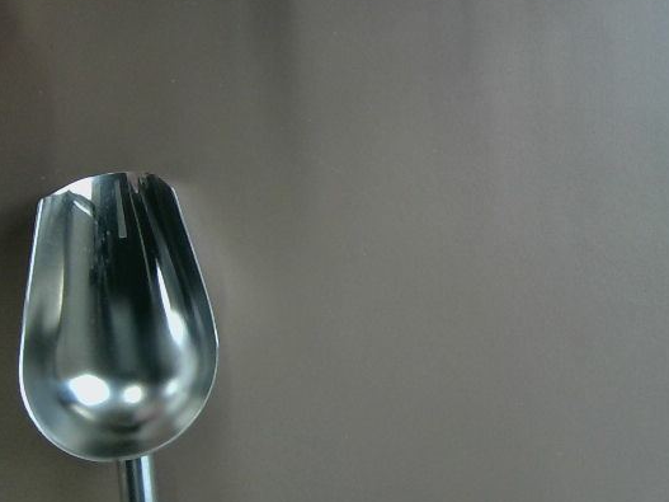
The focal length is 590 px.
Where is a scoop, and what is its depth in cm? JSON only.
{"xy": [118, 360], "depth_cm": 30.6}
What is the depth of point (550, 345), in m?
0.370
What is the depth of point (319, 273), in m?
0.349
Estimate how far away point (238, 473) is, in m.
0.346
